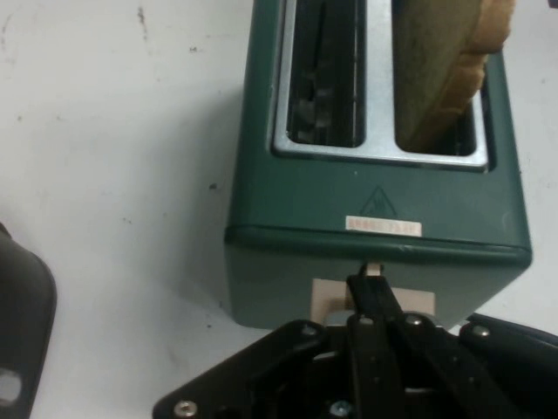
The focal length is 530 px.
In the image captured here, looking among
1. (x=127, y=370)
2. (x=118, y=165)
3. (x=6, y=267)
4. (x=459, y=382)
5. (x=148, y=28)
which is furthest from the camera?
(x=148, y=28)

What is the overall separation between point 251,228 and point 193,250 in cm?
16.4

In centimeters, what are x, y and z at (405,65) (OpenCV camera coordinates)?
(6.7, -7.7, 28.2)

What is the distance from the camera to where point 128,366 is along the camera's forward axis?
33.9 centimetres

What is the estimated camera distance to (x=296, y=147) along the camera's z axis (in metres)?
0.230

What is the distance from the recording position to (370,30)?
26.3 cm

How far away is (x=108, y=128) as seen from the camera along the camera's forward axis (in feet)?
1.360

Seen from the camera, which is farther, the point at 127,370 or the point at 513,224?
the point at 127,370

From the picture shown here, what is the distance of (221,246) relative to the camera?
1.232ft

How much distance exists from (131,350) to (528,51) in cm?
40.4

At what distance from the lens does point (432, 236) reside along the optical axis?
0.712 feet

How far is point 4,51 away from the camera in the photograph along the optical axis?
0.442m

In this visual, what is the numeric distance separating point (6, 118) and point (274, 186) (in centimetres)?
29.0

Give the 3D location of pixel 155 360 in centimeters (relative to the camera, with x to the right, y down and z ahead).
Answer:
(-8.0, 9.7, 34.1)

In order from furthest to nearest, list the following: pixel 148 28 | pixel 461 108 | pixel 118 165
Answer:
pixel 148 28
pixel 118 165
pixel 461 108

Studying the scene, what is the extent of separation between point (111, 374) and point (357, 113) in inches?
8.88

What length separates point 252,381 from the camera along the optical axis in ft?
0.374

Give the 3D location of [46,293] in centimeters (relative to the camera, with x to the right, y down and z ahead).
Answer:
(-14.6, 5.3, 33.5)

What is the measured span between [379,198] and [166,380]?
196mm

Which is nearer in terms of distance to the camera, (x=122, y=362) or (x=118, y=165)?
(x=122, y=362)

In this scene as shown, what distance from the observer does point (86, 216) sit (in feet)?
1.255

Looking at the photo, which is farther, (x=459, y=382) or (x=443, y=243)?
(x=443, y=243)

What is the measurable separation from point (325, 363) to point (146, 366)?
0.776ft
